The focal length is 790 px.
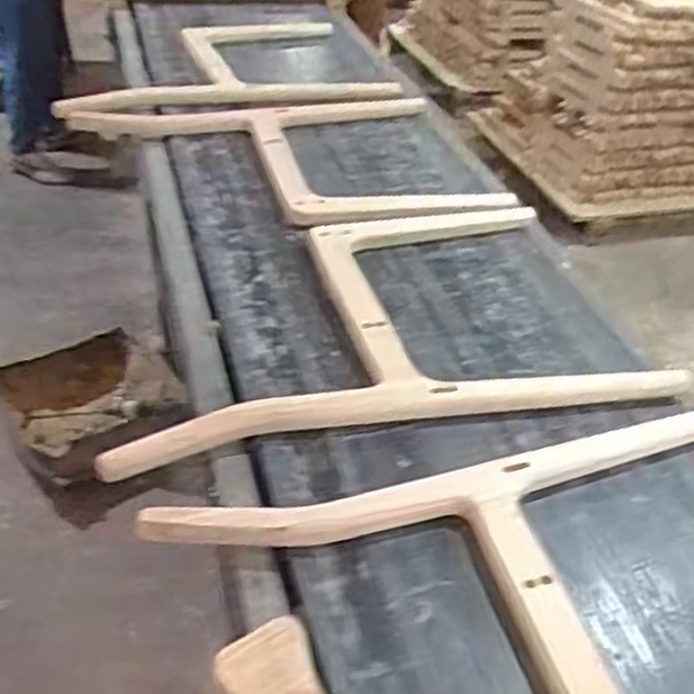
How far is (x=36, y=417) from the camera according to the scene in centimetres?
183.9

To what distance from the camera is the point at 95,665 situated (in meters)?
1.50

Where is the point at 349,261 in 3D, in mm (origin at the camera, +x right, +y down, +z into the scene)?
(5, -143, 1340)

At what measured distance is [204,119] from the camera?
1.66 m

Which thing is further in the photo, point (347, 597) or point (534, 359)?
point (534, 359)

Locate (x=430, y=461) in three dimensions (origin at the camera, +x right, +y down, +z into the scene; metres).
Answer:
(0.105, 0.145, 0.991)

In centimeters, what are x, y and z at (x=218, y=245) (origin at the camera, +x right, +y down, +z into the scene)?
(-21.8, -17.3, 138.4)

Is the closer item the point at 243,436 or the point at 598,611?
the point at 598,611

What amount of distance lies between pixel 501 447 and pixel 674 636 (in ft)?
1.04

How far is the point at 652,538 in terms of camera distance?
0.91 meters

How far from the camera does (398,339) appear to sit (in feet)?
3.72

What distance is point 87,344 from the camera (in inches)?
78.60

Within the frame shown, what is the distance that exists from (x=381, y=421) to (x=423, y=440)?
61 mm

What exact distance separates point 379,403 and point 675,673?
0.46 metres

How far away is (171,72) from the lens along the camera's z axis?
1797 millimetres

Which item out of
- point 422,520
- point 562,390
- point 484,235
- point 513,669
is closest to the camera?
point 513,669

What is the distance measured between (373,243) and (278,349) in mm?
335

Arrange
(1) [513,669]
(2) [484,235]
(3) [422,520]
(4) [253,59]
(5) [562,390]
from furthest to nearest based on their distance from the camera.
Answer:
(4) [253,59] > (2) [484,235] > (5) [562,390] > (3) [422,520] > (1) [513,669]

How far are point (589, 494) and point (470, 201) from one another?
69.7cm

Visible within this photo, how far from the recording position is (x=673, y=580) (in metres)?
0.86

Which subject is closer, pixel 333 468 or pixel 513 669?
pixel 513 669

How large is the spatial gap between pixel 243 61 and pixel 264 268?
990 millimetres

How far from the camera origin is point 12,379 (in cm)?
197.4
